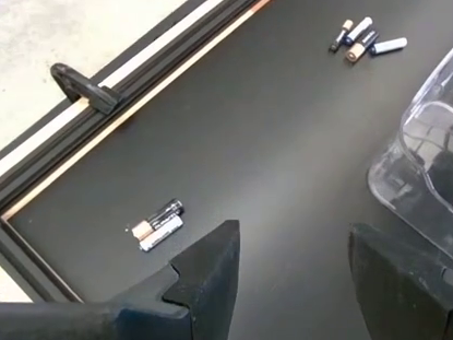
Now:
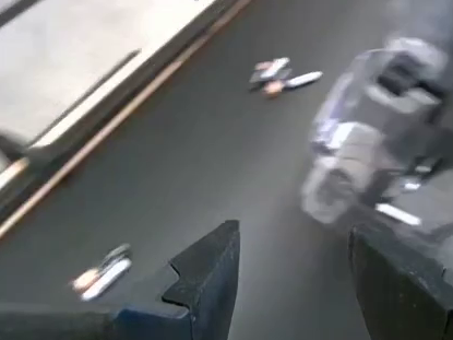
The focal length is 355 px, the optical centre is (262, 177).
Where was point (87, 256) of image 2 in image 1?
[143, 206]
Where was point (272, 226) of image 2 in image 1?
[332, 204]
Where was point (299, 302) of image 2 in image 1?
[350, 287]
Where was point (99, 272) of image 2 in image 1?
[154, 226]
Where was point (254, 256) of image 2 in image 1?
[309, 232]
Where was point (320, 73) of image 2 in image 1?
[405, 41]
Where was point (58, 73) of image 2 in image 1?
[119, 7]
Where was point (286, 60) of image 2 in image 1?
[369, 21]
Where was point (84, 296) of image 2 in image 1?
[141, 246]
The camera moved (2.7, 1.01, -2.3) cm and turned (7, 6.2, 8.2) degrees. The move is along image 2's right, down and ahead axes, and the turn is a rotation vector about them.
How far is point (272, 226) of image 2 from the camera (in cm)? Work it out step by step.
Same point in image 1: (332, 204)
Lens distortion: small
Without the rotation = (332, 204) rotated by (-7, -6.2, -8.2) degrees = (300, 240)
Shift in x = 300 - 272 = 28 px
Pixels from centre = 300 - 262 = 38 px
Depth = (focal length × move right - pixels from centre × move ahead) / shift = (355 × 2.7 - 38 × (-2.3)) / 28 = (958.5 - (-87.4)) / 28 = 1045.9 / 28 = 37.4 cm
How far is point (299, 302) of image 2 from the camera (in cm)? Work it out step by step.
Same point in image 1: (350, 287)
Lens distortion: small
Without the rotation = (350, 287) rotated by (-7, -6.2, -8.2) degrees = (331, 322)
Shift in x = 331 - 299 = 32 px
Pixels from centre = 331 - 262 = 69 px
Depth = (focal length × move right - pixels from centre × move ahead) / shift = (355 × 2.7 - 69 × (-2.3)) / 32 = (958.5 - (-158.7)) / 32 = 1117.2 / 32 = 34.9 cm
